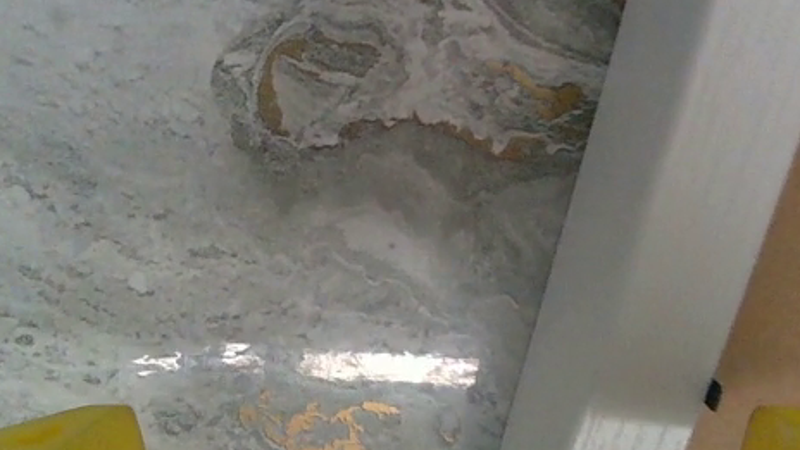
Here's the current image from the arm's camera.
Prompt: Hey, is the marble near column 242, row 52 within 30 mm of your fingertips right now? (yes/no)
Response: no

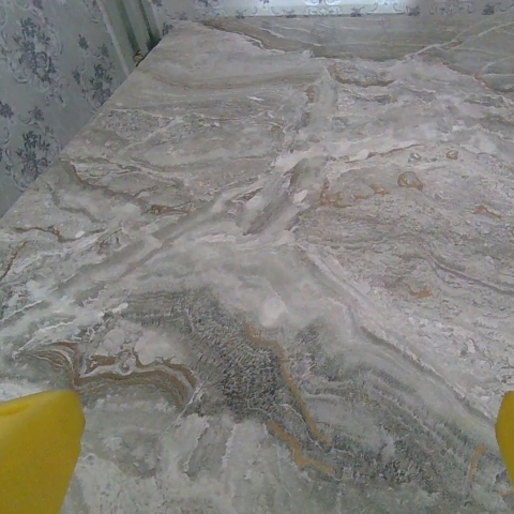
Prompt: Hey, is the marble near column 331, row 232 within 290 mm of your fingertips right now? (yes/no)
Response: yes

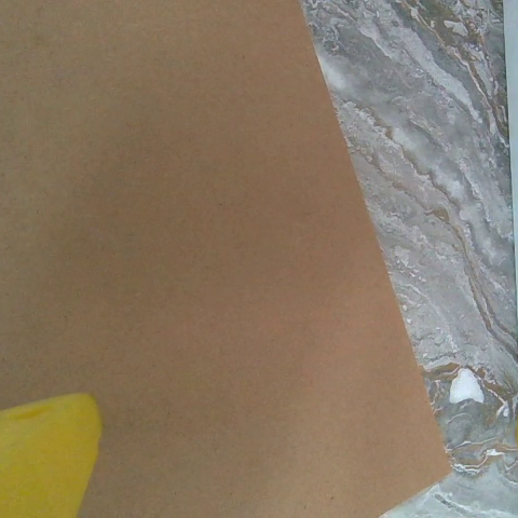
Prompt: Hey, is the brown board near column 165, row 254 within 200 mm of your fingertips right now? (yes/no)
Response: yes

